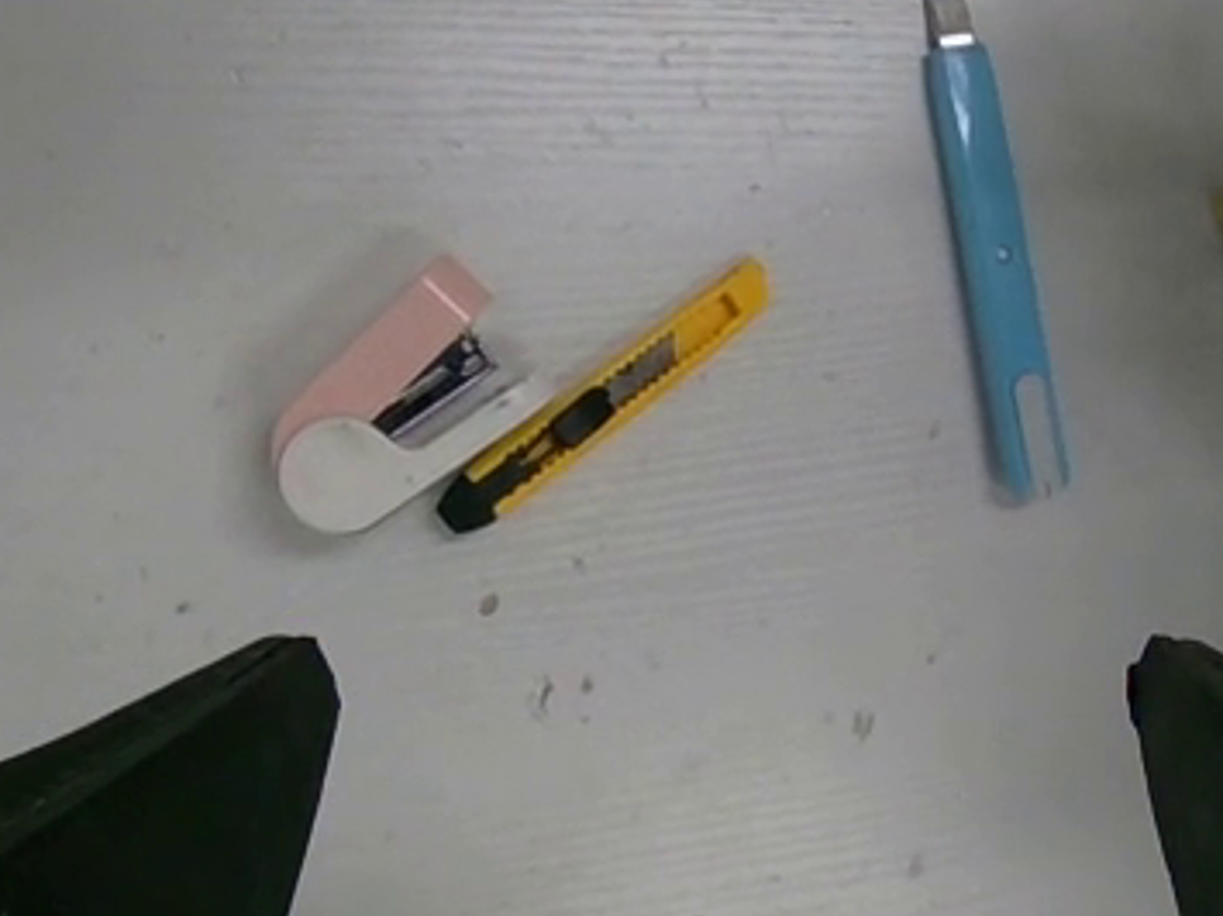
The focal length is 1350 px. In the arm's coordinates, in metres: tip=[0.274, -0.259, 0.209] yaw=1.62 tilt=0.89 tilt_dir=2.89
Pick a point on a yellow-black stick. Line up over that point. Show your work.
Yellow-black stick: at (604, 390)
Where the gripper would land: (487, 545)
Offset right in the picture ≈ 0.028 m
Offset up in the picture ≈ 0.038 m
Picture right, in the arm's axes = (cos(yaw), sin(yaw)) = (cos(1.62), sin(1.62)) = (-0.049, 0.999)
Picture up, in the arm's axes = (-sin(yaw), cos(yaw)) = (-0.999, -0.049)
Move = offset right · picture right + offset up · picture up = 0.028 · (-0.049, 0.999) + 0.038 · (-0.999, -0.049) = (-0.039, 0.026) m
New position = tip + move = (0.274, -0.259) + (-0.039, 0.026) = (0.235, -0.233) m
Length of the move = √((-0.039)² + 0.026²) = 0.047 m
Lined up before moving (within 0.02 m)? 0.047 ≥ 0.02, so no
